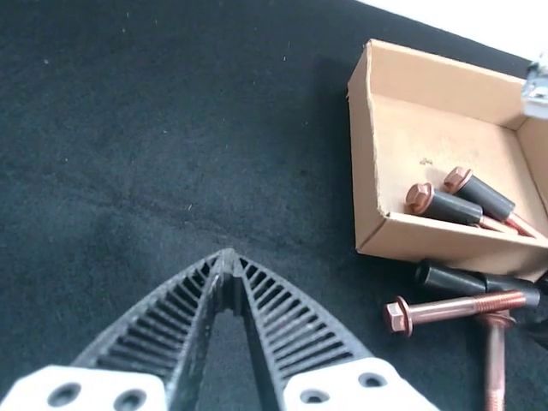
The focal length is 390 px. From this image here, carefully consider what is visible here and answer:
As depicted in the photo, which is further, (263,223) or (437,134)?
(437,134)

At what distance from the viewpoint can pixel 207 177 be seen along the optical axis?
0.240 m

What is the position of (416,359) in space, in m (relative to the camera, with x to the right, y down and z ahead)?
(0.076, 0.081, 0.198)

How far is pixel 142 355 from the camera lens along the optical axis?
0.083m

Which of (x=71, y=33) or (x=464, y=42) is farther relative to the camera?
(x=464, y=42)

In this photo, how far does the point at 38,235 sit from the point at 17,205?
0.023 metres

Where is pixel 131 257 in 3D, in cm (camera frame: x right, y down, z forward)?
(-6.9, 3.0, 20.1)

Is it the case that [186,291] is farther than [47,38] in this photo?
No

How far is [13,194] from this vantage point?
207 mm

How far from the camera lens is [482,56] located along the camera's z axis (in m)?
0.391

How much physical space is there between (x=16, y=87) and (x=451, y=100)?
1.028ft

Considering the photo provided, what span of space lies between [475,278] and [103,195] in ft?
0.691

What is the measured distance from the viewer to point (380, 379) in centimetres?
7.6

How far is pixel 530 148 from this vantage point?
11.93 inches

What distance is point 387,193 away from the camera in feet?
0.829

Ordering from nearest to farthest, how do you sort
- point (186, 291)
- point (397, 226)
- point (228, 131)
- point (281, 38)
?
1. point (186, 291)
2. point (397, 226)
3. point (228, 131)
4. point (281, 38)

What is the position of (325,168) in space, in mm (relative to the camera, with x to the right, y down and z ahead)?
(41, -21, 265)

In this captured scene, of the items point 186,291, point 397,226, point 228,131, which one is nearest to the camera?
point 186,291

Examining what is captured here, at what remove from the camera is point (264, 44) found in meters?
0.333

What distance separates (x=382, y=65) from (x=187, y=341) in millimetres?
264

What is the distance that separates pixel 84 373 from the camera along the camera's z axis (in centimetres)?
7.3

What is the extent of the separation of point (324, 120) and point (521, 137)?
0.537ft

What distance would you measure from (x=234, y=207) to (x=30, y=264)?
0.107 metres
